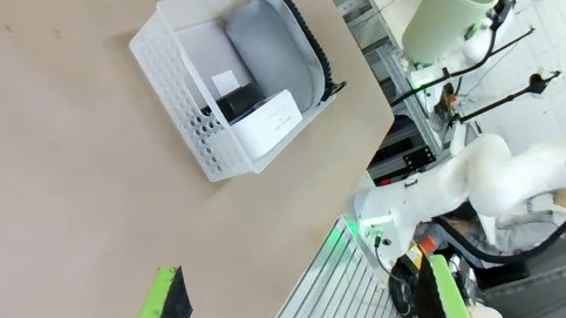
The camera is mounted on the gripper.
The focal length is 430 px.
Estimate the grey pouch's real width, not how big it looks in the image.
approx. 10.4 cm
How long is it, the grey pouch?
approx. 18.0 cm
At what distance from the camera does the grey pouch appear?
approx. 61.0 cm
